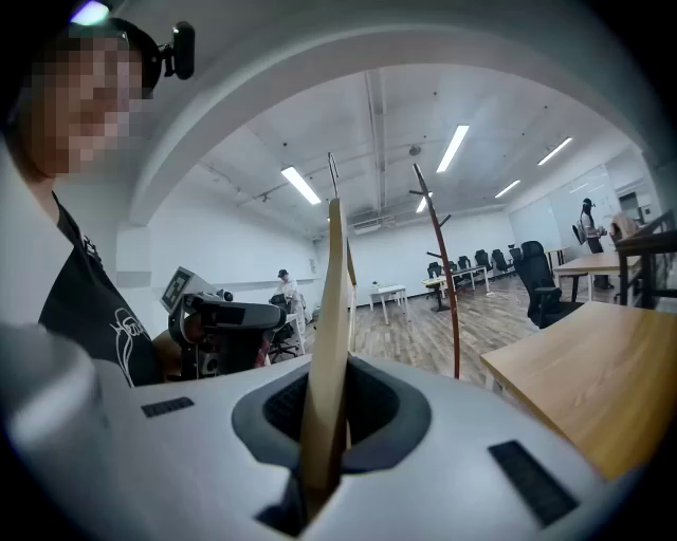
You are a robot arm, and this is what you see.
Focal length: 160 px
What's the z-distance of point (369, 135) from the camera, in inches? 83.3 in
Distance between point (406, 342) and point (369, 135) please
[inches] 132.0 in
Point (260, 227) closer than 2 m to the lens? nope
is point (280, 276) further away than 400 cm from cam nope
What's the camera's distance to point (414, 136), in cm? 225.5 cm
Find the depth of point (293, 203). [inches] 144.5 in
